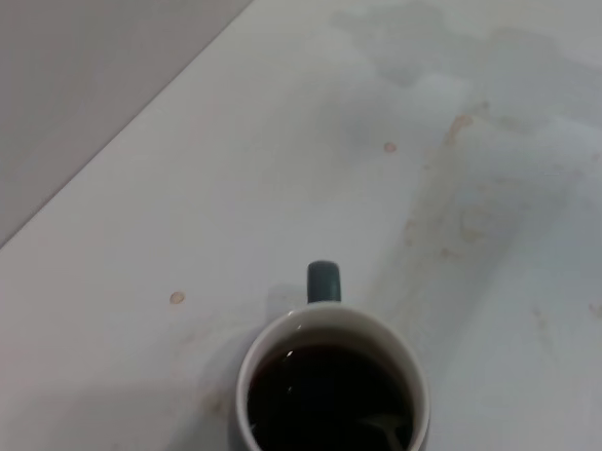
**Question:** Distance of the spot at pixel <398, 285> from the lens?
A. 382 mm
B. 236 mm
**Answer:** A

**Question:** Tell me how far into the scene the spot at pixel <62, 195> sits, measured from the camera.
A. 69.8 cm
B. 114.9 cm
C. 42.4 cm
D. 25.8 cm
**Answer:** C

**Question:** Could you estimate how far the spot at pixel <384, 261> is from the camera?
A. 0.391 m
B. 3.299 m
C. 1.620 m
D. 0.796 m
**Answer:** A

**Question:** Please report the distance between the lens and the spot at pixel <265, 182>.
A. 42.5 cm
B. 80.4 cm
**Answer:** A

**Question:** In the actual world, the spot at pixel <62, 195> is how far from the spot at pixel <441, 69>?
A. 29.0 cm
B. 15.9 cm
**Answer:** A

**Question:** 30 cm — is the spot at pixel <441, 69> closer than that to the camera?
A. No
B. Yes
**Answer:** A

